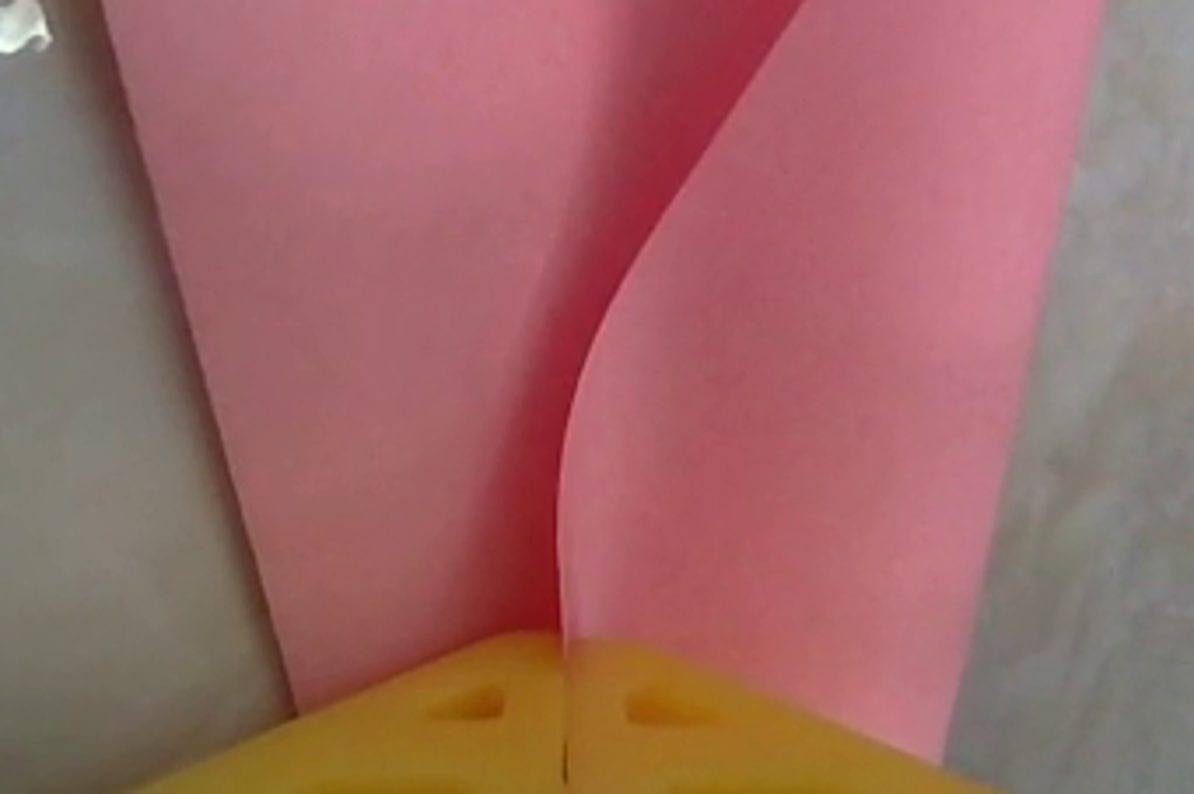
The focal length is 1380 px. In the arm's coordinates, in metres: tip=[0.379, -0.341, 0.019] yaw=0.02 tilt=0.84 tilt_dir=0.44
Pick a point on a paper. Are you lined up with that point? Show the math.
Paper: at (614, 120)
Spot straight below the gripper: (534, 687)
Offset right in the image ≈ 0.004 m
Offset up in the image ≈ 0.039 m
Image right, in the arm's axes = (cos(yaw), sin(yaw)) = (cos(0.02), sin(0.02)) = (1.000, 0.020)
Image up, in the arm's axes = (-sin(yaw), cos(yaw)) = (-0.020, 1.000)
Move = offset right × image right + offset up × image up = 0.004 × (1.000, 0.020) + 0.039 × (-0.020, 1.000) = (0.003, 0.039) m
Target = tip + move = (0.379, -0.341) + (0.003, 0.039) = (0.382, -0.302) m
Distance to move = √(0.003² + 0.039²) = 0.039 m
Lined up (within 0.02 m)? 0.039 ≥ 0.02, so no
